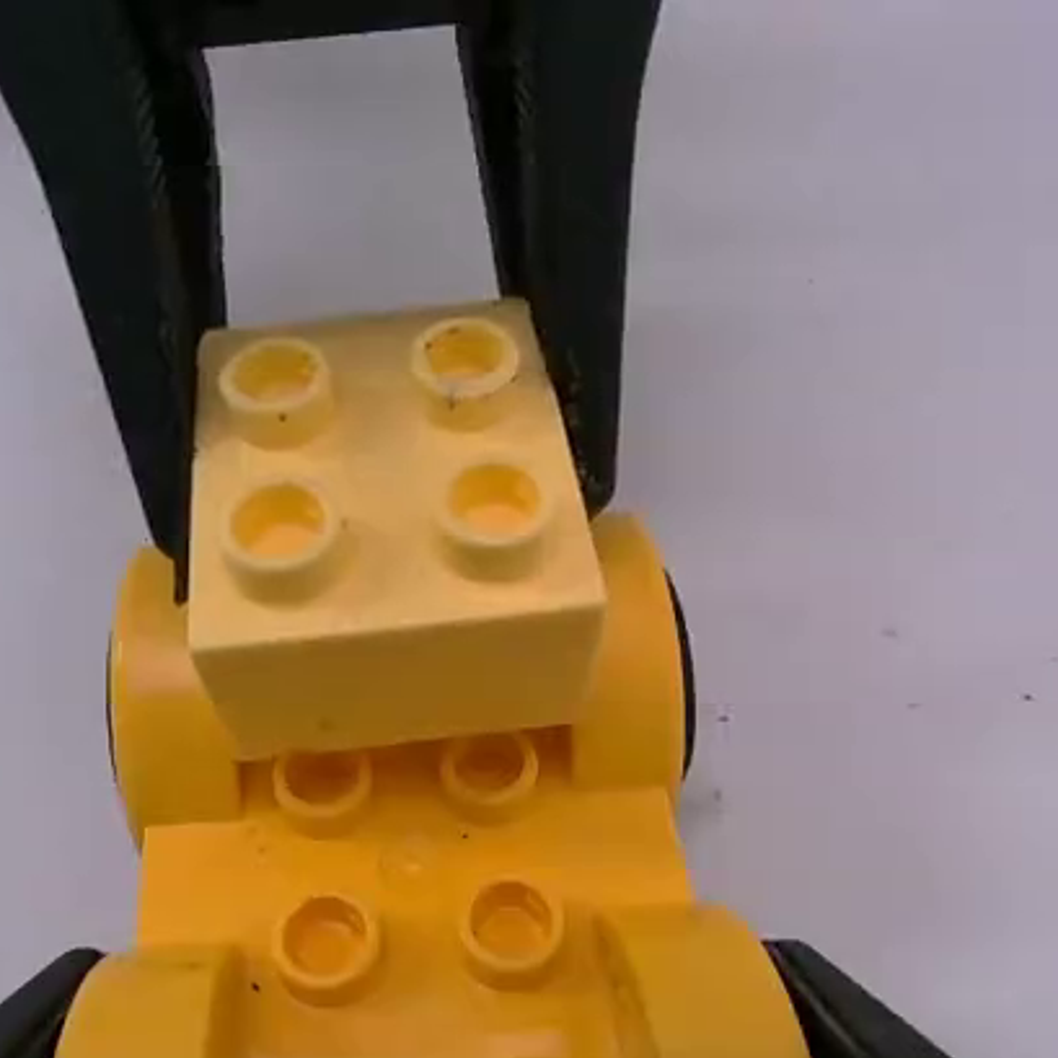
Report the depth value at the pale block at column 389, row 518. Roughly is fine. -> 9cm
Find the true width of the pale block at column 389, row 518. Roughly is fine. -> 3cm
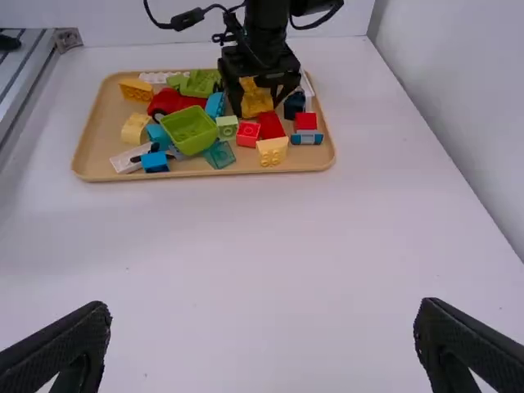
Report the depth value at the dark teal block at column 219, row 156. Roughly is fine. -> 46cm
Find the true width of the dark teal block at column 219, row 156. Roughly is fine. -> 4cm
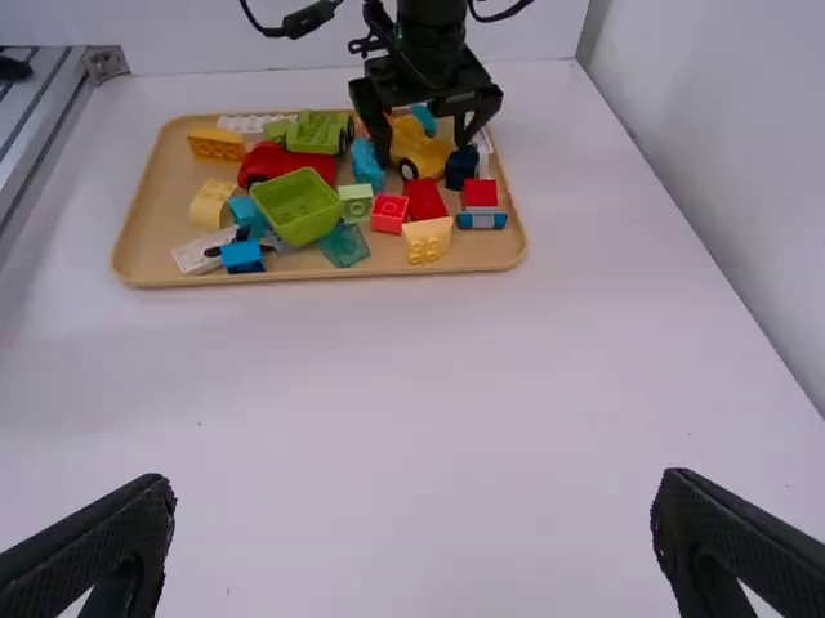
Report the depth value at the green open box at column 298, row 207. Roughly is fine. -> 48cm
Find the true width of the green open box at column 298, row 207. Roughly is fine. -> 7cm
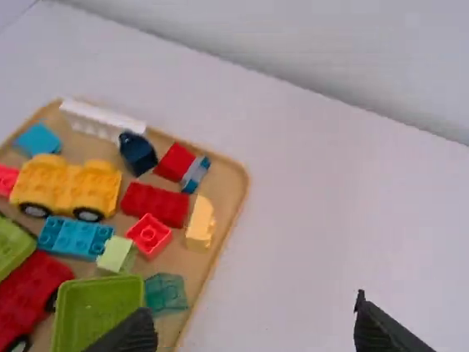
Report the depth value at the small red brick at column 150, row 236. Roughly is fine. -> 32cm
